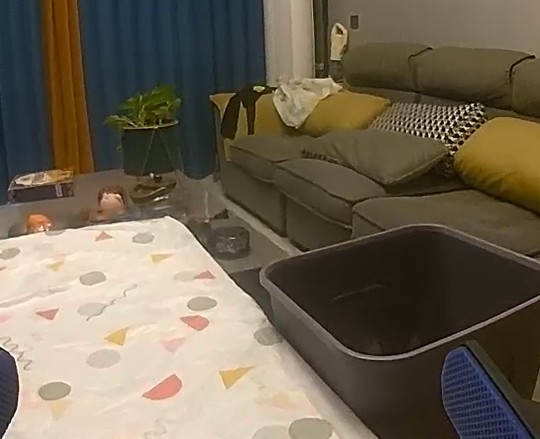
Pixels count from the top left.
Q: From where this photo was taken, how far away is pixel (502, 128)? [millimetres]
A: 1849 mm.
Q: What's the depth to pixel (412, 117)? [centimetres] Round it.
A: 232 cm.
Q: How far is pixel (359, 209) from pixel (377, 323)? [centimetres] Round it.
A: 120 cm.
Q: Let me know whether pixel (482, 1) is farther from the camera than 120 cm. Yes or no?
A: Yes.
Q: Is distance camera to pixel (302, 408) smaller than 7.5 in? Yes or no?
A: No.
